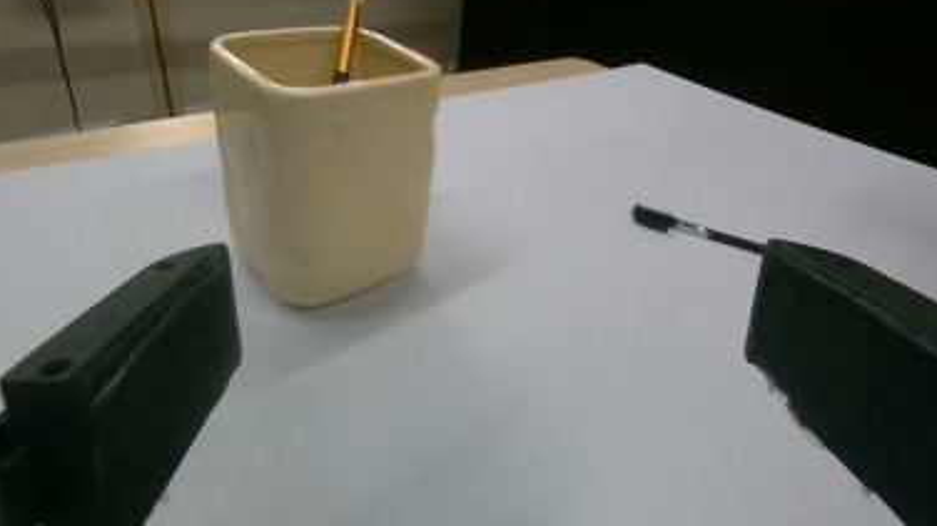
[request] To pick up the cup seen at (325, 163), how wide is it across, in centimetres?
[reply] Somewhere near 9.5 centimetres.
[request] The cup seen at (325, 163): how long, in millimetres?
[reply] Around 136 millimetres long.
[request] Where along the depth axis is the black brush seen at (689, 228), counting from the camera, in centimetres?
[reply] The depth is 35.7 centimetres.
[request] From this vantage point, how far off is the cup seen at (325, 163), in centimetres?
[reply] Depth: 21.2 centimetres.
